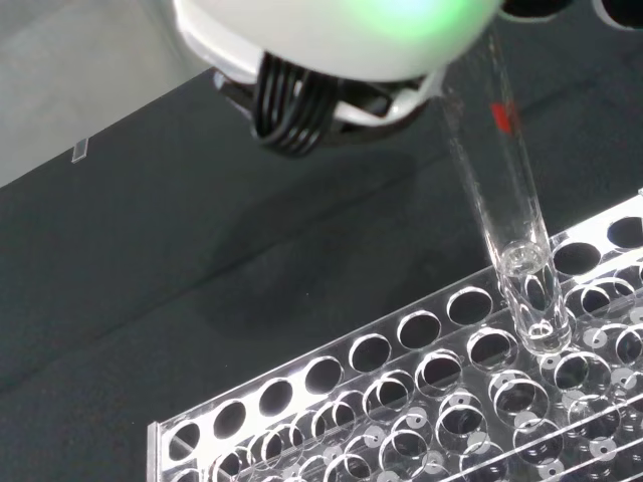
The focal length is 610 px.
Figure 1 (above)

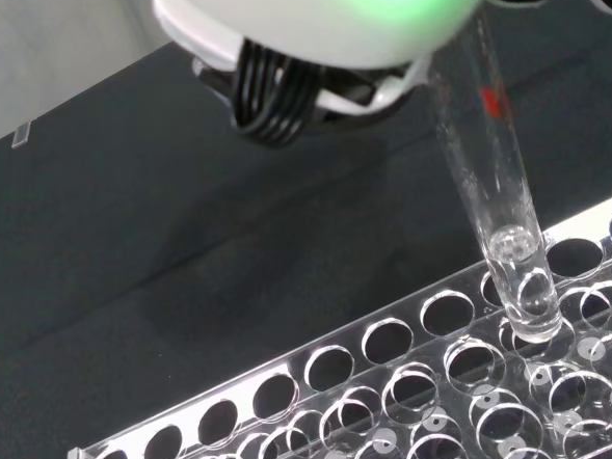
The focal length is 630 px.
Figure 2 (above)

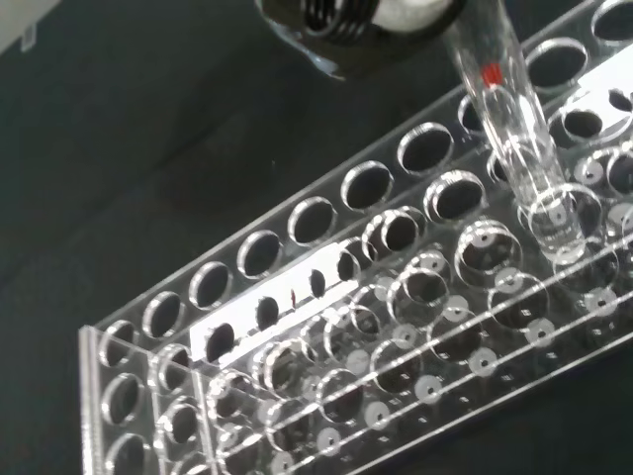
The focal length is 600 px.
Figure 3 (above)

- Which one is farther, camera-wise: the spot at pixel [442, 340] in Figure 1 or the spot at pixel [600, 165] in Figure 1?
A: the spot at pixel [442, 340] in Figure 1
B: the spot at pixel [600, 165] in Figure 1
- B
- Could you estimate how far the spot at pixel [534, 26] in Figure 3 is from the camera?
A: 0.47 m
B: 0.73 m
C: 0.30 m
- C
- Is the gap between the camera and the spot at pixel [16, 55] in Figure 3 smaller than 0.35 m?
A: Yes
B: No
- B
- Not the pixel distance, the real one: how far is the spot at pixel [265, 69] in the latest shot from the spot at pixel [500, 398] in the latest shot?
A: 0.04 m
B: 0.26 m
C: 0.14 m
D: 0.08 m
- B
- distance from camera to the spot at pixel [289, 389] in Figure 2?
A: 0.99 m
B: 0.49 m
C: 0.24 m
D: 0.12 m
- C
